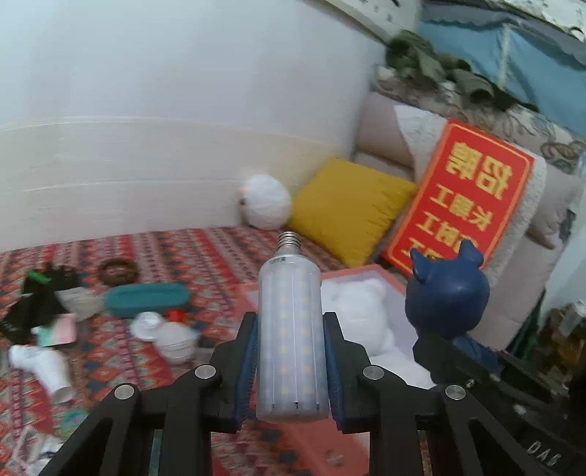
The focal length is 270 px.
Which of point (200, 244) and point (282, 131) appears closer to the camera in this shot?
point (200, 244)

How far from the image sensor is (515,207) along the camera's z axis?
22.80 inches

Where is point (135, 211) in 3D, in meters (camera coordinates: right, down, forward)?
(-0.451, -0.096, 0.677)

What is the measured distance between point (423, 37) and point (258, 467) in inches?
63.47

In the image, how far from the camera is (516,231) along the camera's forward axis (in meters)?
0.59

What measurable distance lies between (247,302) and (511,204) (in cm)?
73.3

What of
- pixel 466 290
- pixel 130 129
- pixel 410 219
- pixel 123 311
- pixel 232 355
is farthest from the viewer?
pixel 410 219

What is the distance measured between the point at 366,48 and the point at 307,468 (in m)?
1.29

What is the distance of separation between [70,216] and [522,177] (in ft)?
4.10

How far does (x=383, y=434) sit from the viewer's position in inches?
1.89

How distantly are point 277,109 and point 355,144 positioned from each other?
1.408 ft

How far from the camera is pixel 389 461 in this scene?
0.04 m

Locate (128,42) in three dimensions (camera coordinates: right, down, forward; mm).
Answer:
(-416, -505, 441)

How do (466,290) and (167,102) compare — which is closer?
(466,290)

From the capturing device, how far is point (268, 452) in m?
0.28

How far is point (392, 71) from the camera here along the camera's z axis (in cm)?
86.1

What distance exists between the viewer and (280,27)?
25.89 inches

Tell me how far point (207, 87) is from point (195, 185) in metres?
0.29

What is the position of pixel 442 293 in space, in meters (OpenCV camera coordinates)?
(0.081, 0.027, 0.135)

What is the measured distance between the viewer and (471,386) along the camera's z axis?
10.2cm

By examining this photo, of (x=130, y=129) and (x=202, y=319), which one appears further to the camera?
(x=130, y=129)

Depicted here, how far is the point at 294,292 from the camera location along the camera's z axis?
0.10 metres

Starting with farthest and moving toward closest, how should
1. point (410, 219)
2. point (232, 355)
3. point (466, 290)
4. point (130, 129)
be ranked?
point (410, 219), point (130, 129), point (466, 290), point (232, 355)
